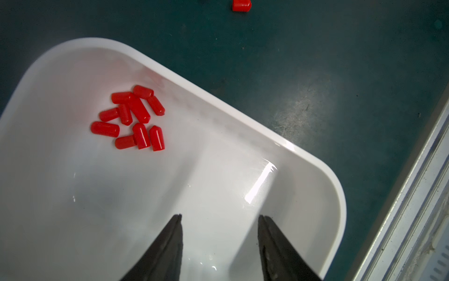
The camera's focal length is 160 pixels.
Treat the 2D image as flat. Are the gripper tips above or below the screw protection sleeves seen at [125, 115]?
below
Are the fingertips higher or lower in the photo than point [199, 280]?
higher
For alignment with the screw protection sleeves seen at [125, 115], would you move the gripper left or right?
left
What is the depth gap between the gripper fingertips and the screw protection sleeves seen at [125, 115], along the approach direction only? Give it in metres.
0.084 metres
